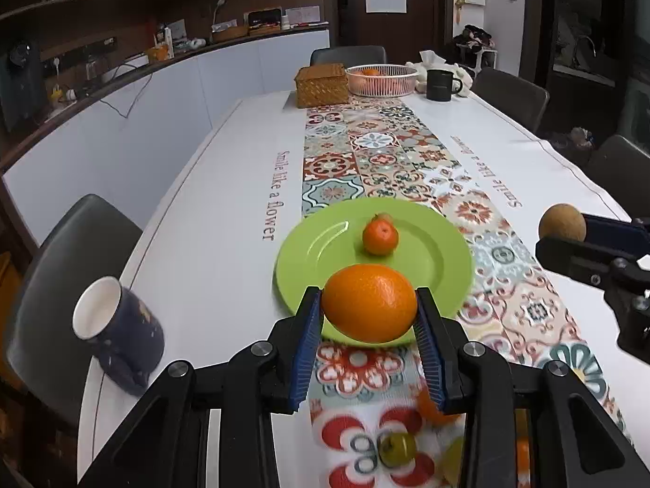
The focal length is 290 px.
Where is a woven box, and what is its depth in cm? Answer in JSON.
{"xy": [321, 84], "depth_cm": 77.9}
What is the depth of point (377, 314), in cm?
9.8
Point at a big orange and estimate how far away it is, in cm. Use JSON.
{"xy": [369, 302], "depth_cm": 9.9}
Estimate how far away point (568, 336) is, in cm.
23.7
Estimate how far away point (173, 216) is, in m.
0.420
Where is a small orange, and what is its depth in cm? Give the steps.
Pixel: (380, 236)
Edge pixels: (380, 215), (380, 256)
Apparent size = 256 - 215 = 41 px
Real size ≈ 4.8 cm
Depth = focal length * real size / apparent size = 290 * 4.8 / 41 = 34.0 cm
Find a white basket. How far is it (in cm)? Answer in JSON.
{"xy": [388, 80], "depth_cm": 82.0}
